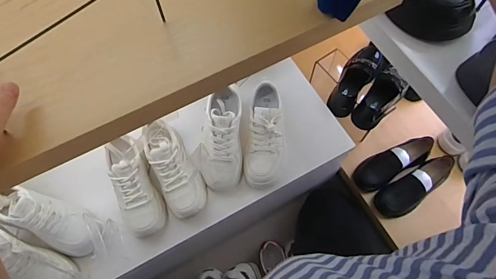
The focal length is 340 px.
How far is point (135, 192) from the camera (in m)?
0.678
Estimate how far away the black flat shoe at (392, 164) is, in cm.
92.8
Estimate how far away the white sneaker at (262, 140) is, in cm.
76.4
